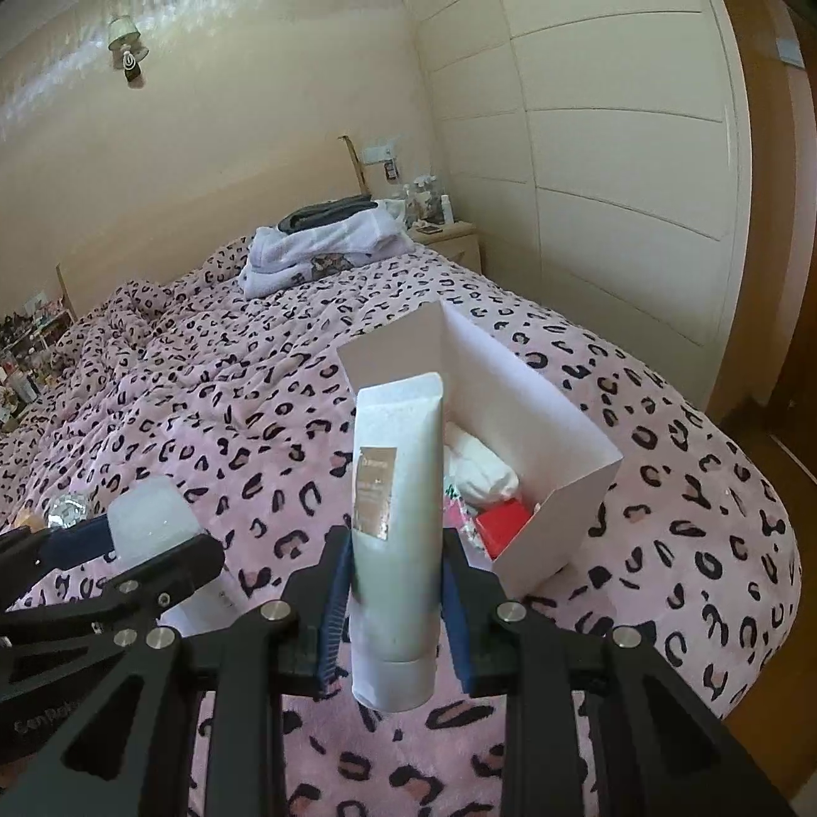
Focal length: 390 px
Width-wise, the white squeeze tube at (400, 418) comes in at 1.0 in.
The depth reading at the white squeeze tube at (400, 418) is 4.1 in.
